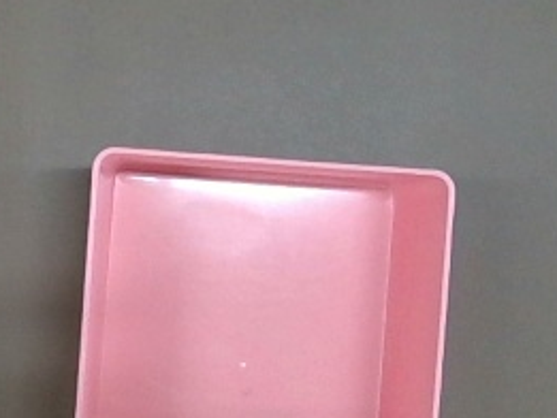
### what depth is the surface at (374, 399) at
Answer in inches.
~26.3 in

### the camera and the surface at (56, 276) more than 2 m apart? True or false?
false

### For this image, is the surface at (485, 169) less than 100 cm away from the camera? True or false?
true

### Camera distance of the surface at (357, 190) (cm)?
~65.9 cm

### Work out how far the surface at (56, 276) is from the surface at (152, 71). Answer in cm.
~17.6 cm

